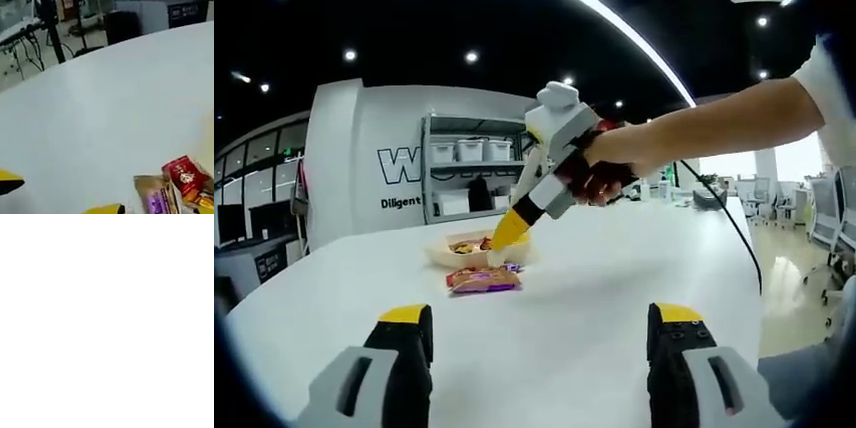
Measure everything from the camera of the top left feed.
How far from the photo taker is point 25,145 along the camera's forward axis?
0.962ft

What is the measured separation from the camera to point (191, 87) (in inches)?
12.39

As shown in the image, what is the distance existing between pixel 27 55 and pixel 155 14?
2.58 meters

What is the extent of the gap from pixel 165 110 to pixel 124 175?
120mm

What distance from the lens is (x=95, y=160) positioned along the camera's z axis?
0.24 metres

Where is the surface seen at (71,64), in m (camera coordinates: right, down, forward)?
(-0.098, -0.112, 0.520)

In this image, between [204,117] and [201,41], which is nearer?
[204,117]

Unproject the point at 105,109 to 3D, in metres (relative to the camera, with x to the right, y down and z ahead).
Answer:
(-0.001, 0.004, 0.317)

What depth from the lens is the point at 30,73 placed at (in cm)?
281.2

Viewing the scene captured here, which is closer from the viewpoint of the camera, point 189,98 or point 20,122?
point 189,98

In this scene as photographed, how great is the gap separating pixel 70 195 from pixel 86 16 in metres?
4.63

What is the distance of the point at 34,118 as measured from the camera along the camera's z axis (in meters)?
0.35

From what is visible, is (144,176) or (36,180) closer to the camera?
(144,176)

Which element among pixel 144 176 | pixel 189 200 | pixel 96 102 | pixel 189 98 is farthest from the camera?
pixel 96 102

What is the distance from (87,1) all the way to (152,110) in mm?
4728

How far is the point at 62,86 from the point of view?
0.43 meters

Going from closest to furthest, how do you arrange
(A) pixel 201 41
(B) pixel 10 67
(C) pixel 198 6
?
(A) pixel 201 41
(C) pixel 198 6
(B) pixel 10 67

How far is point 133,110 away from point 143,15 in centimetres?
218.9

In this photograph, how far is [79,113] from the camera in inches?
12.78

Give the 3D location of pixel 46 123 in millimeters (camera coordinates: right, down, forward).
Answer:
(-105, 27, 326)

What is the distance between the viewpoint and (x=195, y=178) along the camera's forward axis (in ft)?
0.55

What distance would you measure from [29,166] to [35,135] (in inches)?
2.50

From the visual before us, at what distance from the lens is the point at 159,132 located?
0.813 feet
